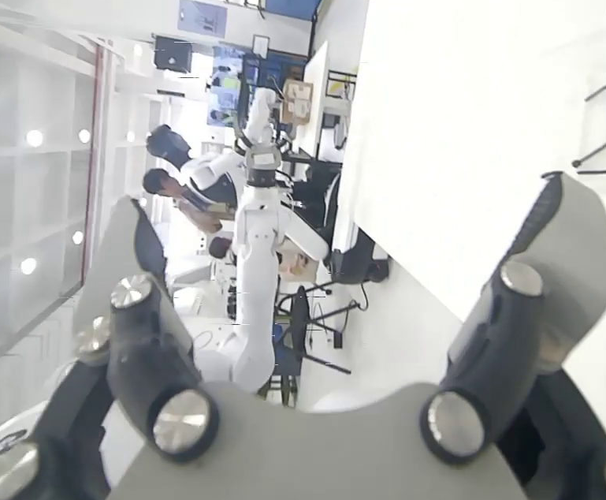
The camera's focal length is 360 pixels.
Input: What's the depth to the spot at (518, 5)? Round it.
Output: The depth is 0.3 m.
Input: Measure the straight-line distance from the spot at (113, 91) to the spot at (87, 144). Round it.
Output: Roughly 0.8 m.
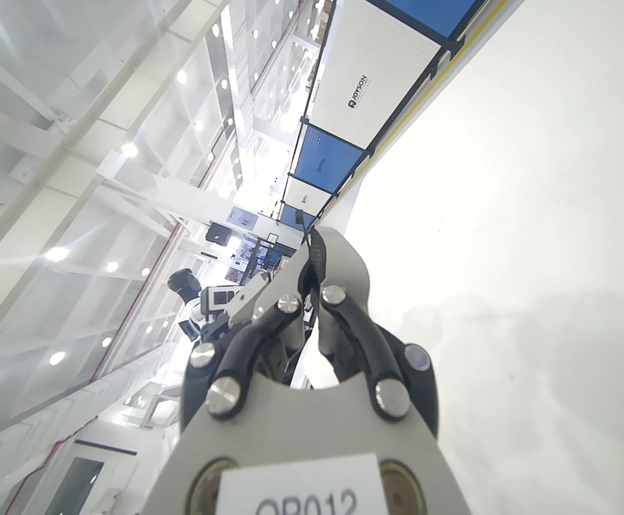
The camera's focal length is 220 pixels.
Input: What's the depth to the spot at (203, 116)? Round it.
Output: The depth is 4.4 m.
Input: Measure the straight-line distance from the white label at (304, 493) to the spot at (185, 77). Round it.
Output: Roughly 5.0 m.
